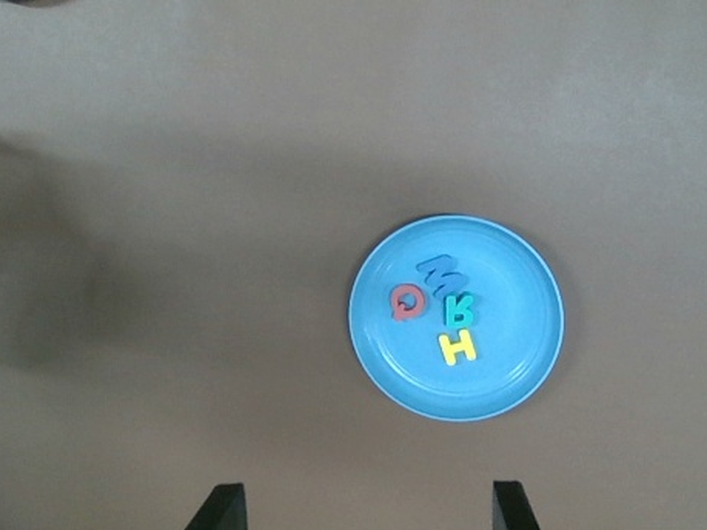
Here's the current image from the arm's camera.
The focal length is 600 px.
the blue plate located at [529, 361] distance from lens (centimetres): 54
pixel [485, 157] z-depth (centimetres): 53
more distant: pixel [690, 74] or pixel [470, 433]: pixel [470, 433]
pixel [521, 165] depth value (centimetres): 52
